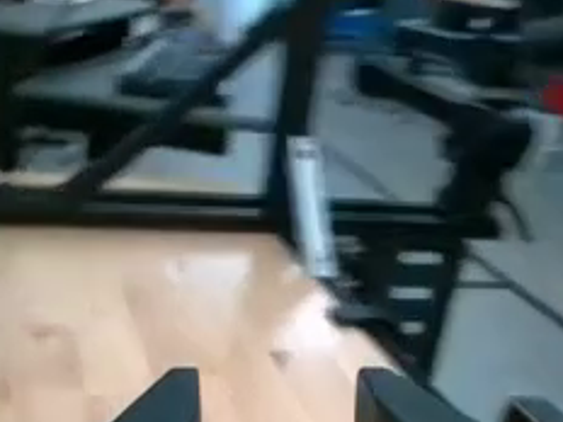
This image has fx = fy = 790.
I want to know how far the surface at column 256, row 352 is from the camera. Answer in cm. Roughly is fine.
61 centimeters
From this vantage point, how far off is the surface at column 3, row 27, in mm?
1088 millimeters
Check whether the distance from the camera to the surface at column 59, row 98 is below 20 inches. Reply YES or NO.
NO
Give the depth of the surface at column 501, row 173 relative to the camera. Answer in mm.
1001 millimeters
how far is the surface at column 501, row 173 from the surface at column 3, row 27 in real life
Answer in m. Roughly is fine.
0.70 meters
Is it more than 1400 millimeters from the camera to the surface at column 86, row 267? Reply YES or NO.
NO
